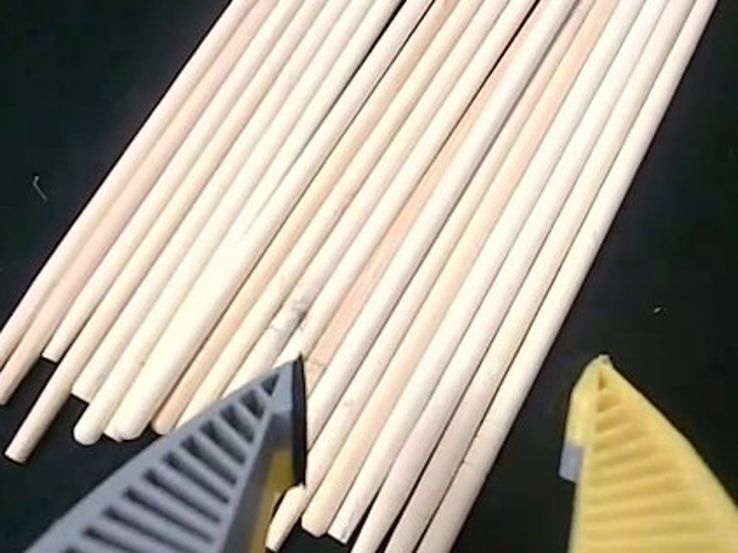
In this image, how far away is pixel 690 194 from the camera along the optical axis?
0.18m

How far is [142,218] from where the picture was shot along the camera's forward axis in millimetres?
179

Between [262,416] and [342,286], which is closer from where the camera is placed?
[262,416]

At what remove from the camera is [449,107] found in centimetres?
18.8

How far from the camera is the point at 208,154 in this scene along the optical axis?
0.607ft

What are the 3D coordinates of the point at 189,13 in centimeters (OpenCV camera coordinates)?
(-4.7, -6.8, 20.3)

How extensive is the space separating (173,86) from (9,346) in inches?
2.84

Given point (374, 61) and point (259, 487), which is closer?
point (259, 487)

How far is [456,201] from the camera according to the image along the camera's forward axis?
7.04 inches

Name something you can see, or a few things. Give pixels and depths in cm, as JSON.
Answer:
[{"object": "chopsticks", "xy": [396, 185], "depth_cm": 18.1}]

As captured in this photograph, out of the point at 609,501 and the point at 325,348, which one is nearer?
the point at 609,501

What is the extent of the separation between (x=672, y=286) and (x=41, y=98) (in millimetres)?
156

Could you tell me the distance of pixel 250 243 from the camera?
176mm

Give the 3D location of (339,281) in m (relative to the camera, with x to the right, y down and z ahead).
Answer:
(-0.007, 0.001, 0.173)

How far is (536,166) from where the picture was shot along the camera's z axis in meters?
0.18

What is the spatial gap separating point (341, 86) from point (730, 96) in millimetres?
92

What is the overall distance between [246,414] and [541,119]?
11.0 centimetres

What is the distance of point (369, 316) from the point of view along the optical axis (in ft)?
0.56
